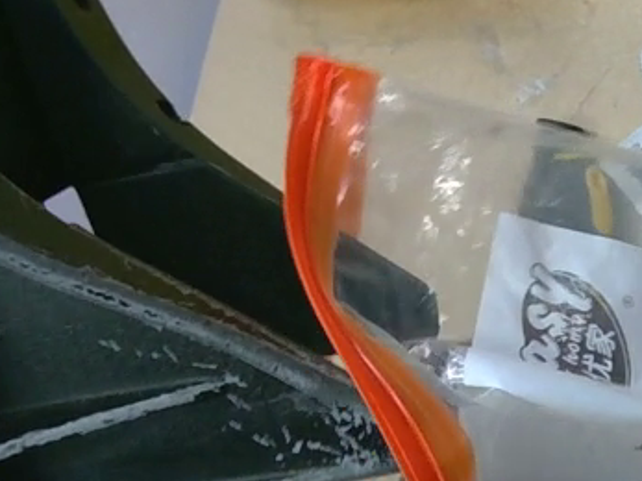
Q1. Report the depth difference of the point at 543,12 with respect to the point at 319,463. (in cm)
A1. 22.8

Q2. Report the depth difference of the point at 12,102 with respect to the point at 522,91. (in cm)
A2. -19.0

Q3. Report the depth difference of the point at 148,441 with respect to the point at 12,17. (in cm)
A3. -4.3

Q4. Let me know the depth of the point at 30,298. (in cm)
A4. 14.2

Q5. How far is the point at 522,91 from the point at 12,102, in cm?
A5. 25.2

